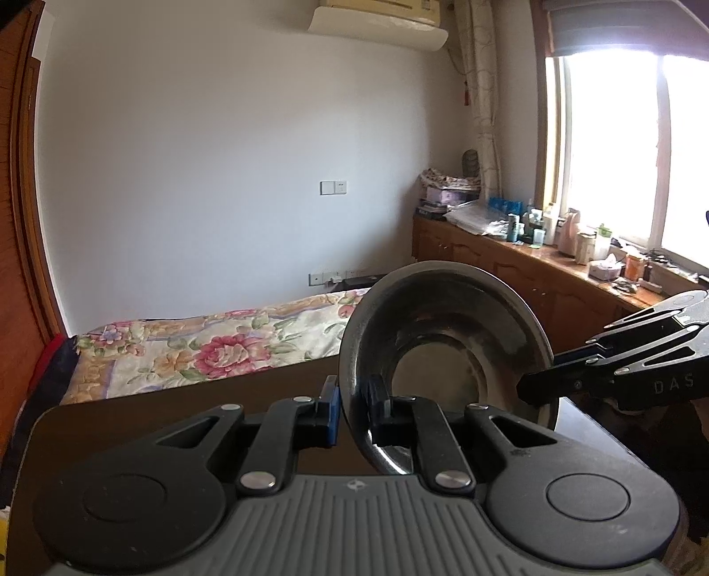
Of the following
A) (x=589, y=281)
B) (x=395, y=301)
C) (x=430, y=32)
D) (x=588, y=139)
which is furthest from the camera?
(x=430, y=32)

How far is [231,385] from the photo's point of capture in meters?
0.37

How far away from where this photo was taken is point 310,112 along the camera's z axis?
5.420 feet

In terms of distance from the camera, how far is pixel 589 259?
1208mm

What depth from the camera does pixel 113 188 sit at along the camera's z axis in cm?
139.2

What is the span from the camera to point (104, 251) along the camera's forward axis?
1.50 m

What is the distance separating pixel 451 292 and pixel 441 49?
2361 millimetres

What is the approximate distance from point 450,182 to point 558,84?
0.94 metres

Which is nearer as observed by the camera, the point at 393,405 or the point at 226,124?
the point at 393,405

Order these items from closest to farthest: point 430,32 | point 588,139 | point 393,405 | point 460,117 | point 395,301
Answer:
point 393,405
point 395,301
point 588,139
point 430,32
point 460,117

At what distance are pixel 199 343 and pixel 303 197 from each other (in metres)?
1.13

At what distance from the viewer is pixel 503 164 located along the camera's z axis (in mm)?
1741

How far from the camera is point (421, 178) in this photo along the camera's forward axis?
2.04 m

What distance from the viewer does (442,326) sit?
199mm

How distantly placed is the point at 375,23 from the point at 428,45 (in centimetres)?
41.5

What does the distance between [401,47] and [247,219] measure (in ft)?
4.88

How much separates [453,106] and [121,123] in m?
2.10

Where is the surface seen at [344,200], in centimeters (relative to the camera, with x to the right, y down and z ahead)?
(-8.0, -64.3, 193.7)

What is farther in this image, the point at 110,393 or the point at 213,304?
the point at 213,304

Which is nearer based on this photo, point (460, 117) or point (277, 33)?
point (277, 33)

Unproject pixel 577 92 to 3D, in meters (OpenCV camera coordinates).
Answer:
(1.227, -1.198, 1.247)

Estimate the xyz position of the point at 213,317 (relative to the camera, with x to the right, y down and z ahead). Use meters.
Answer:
(-0.570, 0.043, 1.220)

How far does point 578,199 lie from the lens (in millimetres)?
1469
